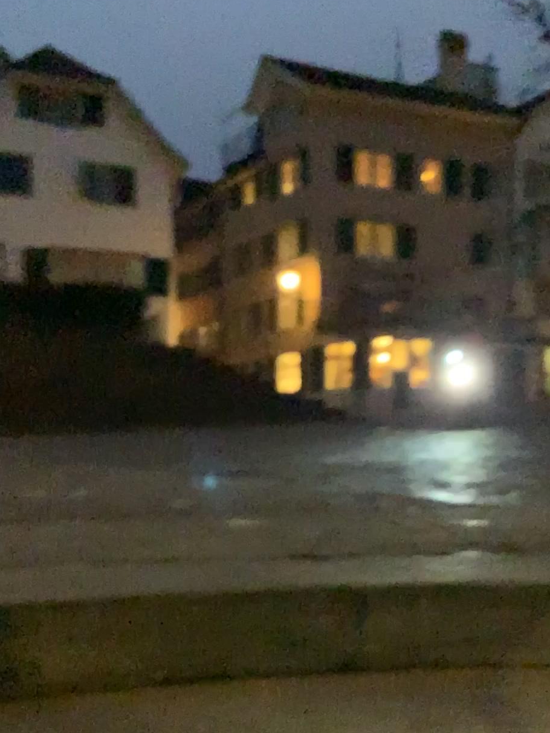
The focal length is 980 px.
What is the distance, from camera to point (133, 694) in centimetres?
154

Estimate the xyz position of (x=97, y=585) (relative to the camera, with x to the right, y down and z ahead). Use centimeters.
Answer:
(-31, 38, 169)

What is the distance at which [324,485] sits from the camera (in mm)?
3659

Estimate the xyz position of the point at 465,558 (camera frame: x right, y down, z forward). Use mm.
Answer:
(365, 369, 1846)

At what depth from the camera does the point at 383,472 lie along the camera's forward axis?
406 centimetres

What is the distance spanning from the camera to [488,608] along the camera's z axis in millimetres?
1771

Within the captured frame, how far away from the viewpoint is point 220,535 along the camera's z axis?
89.1 inches

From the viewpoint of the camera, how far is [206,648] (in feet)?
5.44

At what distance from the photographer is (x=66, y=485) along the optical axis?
3.74 metres

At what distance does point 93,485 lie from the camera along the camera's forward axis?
147 inches

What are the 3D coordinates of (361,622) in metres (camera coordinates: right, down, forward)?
(0.15, 0.46, 1.74)

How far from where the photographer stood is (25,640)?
5.19 feet
